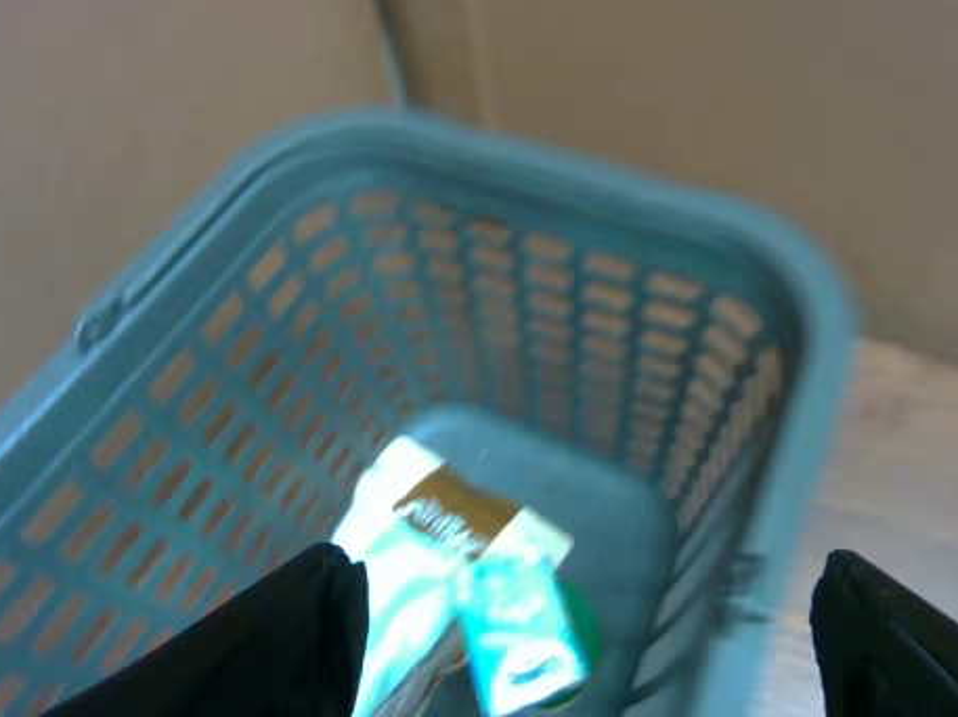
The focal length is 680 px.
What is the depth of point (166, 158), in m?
0.459
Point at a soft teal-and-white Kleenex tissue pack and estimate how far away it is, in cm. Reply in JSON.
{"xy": [529, 665], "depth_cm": 33.0}
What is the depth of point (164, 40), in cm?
43.3
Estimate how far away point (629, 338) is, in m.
0.383
